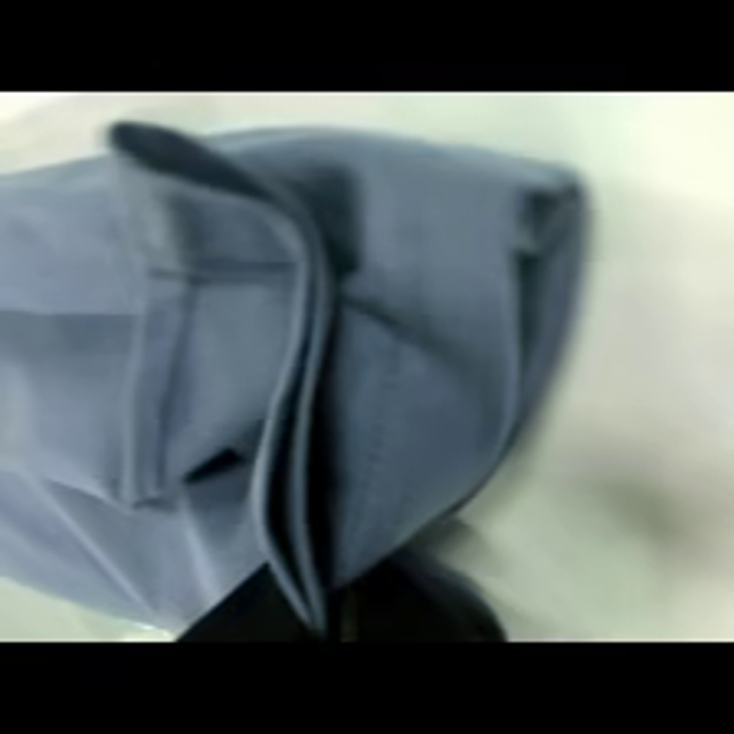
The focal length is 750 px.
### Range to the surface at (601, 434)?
13.8 centimeters.

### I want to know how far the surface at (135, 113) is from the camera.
17.4 centimeters.

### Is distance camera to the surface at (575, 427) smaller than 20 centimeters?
Yes.

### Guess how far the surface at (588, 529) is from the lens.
15.0 centimeters.

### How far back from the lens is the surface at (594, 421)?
13.8 centimeters.

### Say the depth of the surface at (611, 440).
13.8 centimeters.

